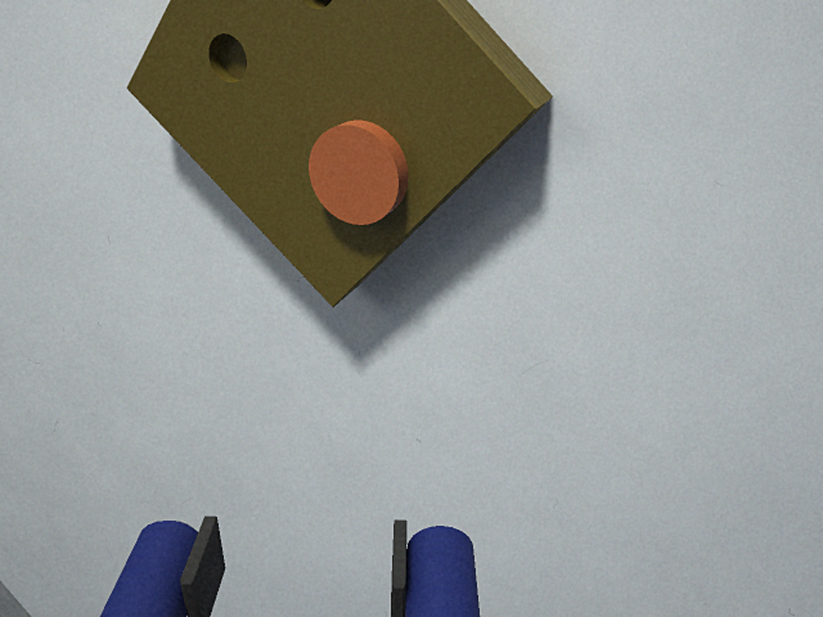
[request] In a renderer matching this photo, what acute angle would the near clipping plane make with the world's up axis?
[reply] 54 degrees.
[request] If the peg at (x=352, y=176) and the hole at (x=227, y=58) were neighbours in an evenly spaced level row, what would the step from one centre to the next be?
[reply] 6 centimetres.
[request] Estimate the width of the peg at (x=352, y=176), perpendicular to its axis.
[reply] 3 centimetres.
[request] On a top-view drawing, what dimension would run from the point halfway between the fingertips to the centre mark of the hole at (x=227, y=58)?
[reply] 12 centimetres.
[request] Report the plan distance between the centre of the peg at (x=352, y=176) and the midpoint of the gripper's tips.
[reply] 6 centimetres.
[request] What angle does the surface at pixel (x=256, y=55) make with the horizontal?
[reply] 0 degrees.
